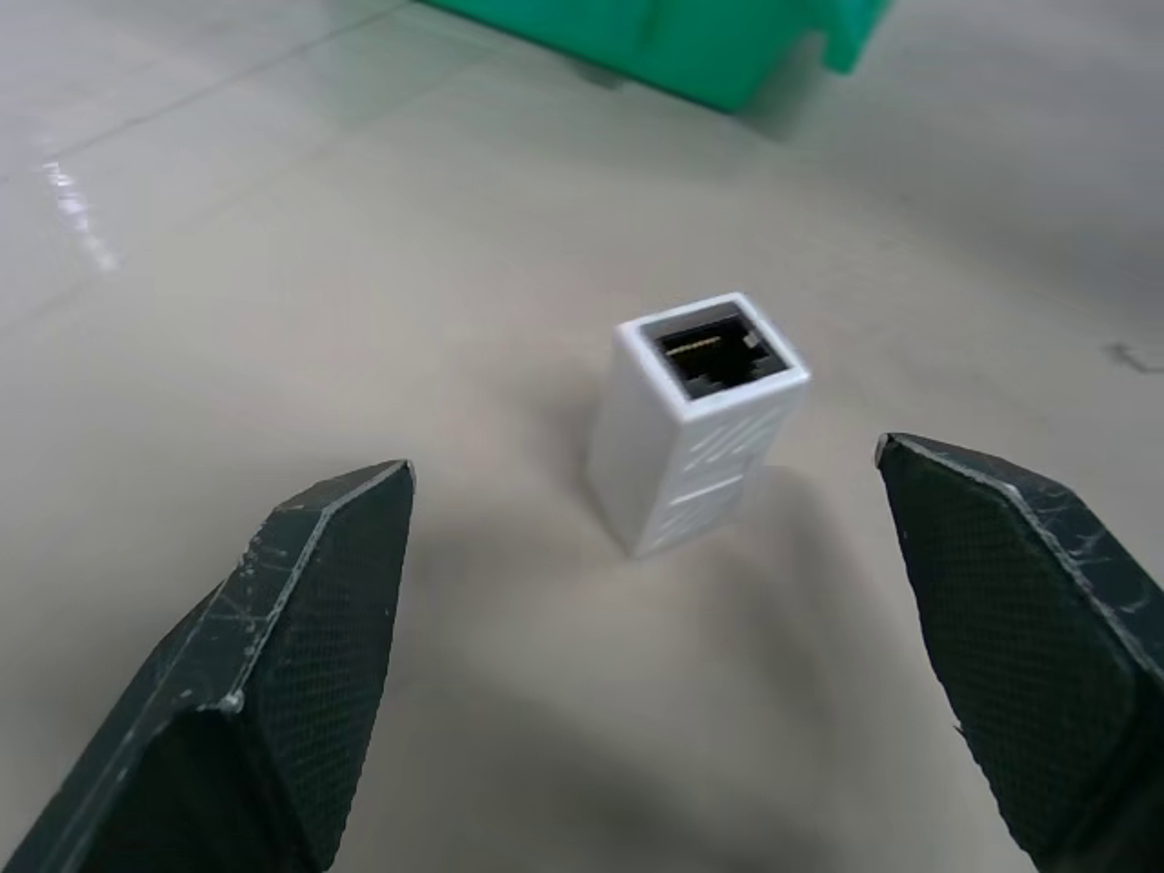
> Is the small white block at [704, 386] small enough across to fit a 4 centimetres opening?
yep
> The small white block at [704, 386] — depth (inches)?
3.6
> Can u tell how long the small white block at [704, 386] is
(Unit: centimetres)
4.0
